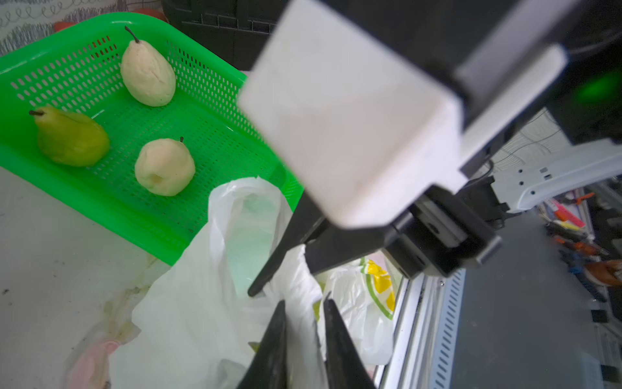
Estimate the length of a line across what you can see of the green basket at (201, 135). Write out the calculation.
Real span ≈ 27.6 cm
Opposite edges: (95, 221), (198, 44)
Span in pixels = √((198 − 95)² + (221 − 44)²) = 205 px
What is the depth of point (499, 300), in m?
0.472
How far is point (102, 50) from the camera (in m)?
0.315
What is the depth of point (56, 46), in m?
0.272
